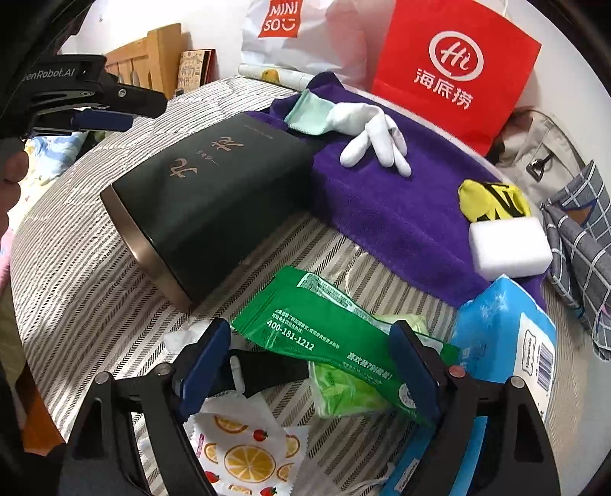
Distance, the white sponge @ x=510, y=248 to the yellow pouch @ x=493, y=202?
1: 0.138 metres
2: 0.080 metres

2

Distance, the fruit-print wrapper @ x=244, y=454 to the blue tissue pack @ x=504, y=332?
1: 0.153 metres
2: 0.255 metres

1

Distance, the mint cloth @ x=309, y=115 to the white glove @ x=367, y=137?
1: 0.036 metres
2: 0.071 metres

2

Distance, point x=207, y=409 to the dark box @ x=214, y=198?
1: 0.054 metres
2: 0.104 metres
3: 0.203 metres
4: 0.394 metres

2

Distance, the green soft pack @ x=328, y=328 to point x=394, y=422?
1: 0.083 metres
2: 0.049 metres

1

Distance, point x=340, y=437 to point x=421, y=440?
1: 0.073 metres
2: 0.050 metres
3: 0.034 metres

2

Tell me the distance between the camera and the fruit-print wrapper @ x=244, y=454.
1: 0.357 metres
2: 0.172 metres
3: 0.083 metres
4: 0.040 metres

3

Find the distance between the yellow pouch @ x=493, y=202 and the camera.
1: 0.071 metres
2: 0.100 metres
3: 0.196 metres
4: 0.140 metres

3

